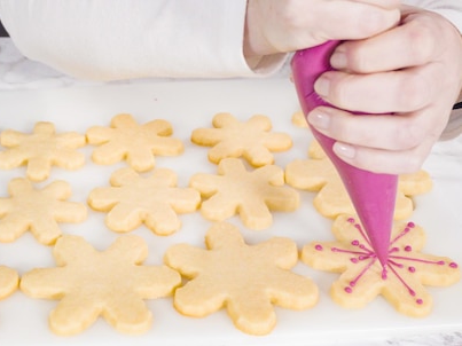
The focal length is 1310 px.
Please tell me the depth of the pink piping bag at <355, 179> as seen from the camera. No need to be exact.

0.74m.

